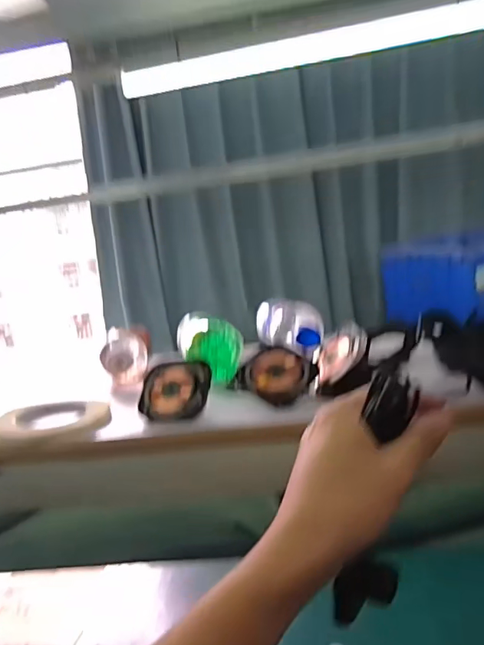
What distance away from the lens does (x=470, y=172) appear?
261.8 centimetres

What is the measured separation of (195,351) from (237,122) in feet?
7.920

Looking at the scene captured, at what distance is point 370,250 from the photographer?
2731 millimetres

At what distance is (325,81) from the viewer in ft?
8.643

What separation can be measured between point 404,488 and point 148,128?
2740 mm

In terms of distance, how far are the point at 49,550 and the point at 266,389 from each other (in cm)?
98.0

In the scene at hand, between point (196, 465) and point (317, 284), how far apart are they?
5.720ft

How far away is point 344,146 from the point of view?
8.790ft

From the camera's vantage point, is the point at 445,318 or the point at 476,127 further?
the point at 476,127

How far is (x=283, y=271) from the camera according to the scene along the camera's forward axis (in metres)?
2.794

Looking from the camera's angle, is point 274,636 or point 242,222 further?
point 242,222

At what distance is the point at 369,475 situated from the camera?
0.242m

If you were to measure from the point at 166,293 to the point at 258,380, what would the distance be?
2.417 meters

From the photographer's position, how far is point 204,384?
38.7cm

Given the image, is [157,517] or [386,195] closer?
[157,517]

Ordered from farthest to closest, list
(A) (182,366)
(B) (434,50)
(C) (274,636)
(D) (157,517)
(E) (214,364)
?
1. (B) (434,50)
2. (D) (157,517)
3. (E) (214,364)
4. (A) (182,366)
5. (C) (274,636)

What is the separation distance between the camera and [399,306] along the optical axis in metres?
2.124

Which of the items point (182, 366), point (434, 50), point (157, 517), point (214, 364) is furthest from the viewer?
point (434, 50)

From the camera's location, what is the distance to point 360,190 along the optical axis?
2.686 metres

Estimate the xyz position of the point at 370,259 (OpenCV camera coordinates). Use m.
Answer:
(0.690, -0.314, 2.743)

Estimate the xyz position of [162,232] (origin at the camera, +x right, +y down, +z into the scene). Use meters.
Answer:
(-0.433, -0.468, 2.784)

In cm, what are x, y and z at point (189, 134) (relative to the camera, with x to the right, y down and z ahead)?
(-27.6, -93.7, 273.6)

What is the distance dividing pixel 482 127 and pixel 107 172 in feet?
6.045
